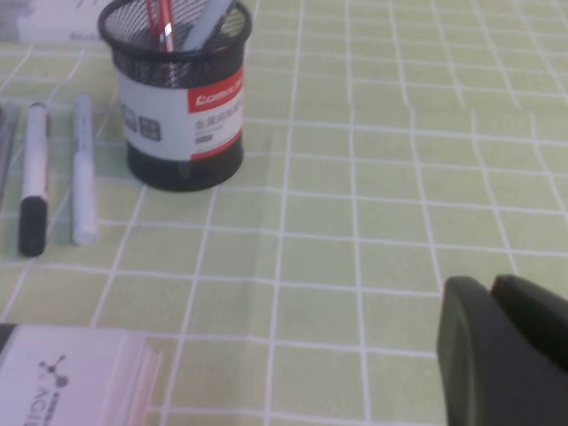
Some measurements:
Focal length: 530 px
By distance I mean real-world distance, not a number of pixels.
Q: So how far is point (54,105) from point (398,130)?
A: Around 10.7 inches.
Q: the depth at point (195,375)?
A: Around 10.5 inches.
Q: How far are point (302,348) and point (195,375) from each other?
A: Around 2.2 inches.
